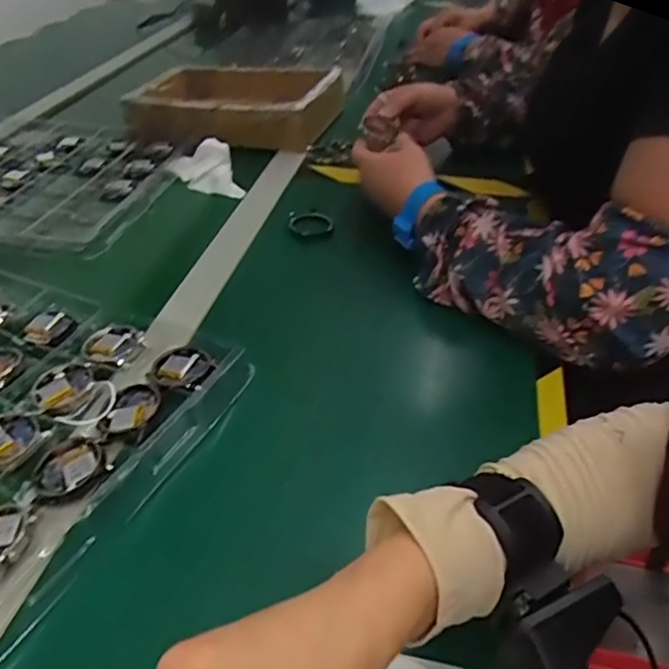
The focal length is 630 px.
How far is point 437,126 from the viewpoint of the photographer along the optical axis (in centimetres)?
77.5

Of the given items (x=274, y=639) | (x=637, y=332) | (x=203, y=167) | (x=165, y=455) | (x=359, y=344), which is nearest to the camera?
(x=274, y=639)

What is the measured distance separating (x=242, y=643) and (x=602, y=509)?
0.589 ft

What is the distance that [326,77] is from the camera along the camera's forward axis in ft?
2.858

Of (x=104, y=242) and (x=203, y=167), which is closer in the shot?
(x=104, y=242)

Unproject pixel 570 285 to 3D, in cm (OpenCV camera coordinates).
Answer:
(17.7, -3.7, 47.0)

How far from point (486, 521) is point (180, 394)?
0.833 feet

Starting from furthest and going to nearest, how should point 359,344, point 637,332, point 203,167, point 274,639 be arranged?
point 203,167 > point 359,344 > point 637,332 > point 274,639

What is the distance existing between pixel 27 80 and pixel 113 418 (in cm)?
102.9

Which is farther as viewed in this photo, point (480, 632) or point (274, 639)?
point (480, 632)

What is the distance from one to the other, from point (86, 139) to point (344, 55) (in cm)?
58.8

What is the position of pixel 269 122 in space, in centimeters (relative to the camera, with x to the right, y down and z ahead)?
(-8.5, -27.7, 81.9)

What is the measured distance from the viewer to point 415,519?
26.3 cm

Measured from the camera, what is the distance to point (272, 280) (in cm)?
67.0

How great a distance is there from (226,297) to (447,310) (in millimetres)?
258

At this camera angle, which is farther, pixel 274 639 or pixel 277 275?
pixel 277 275

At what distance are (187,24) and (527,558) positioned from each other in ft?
4.781

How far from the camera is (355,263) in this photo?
648 mm

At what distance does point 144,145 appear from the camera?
2.845 feet

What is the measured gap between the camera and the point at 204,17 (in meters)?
1.383

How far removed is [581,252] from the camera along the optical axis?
0.467 meters

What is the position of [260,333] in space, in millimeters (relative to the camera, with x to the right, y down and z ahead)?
(-83, -1, 709)

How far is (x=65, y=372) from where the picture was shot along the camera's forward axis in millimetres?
482
